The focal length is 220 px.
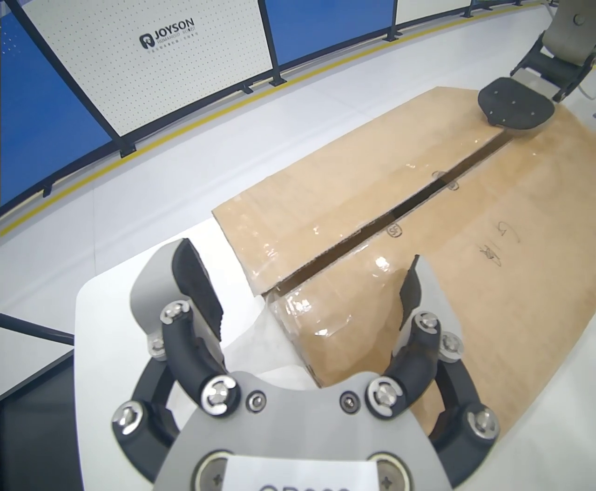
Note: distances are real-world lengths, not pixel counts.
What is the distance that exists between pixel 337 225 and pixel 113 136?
2379mm

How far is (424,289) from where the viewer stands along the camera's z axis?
92mm

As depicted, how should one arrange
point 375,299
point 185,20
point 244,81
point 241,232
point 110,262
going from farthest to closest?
point 244,81 → point 185,20 → point 110,262 → point 241,232 → point 375,299

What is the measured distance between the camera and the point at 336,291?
0.120 m

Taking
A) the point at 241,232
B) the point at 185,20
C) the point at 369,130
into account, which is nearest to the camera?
the point at 241,232

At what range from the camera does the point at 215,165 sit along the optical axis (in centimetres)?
156.0

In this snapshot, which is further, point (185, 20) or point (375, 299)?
point (185, 20)

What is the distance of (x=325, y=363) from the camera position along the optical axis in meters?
0.104

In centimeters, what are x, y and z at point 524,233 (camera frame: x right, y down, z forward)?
(13.4, -0.8, 12.7)

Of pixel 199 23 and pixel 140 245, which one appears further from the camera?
pixel 199 23

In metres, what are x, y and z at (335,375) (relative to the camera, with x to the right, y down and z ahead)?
(0.015, 0.060, 0.101)

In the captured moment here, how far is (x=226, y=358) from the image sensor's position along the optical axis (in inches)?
11.50

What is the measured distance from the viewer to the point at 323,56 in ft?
7.508

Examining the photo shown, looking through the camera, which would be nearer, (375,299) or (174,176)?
(375,299)

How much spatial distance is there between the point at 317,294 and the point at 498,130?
0.730 feet

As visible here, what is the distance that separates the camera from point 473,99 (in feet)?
0.740

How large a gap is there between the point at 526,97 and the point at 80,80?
2324mm

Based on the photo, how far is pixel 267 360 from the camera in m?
0.283

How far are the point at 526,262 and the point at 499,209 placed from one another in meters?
0.038

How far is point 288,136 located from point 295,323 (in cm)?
171.8

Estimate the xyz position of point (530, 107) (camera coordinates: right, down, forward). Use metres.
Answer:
(0.179, -0.111, 0.156)

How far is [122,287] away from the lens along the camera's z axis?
372 mm

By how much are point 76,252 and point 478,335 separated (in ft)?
6.323
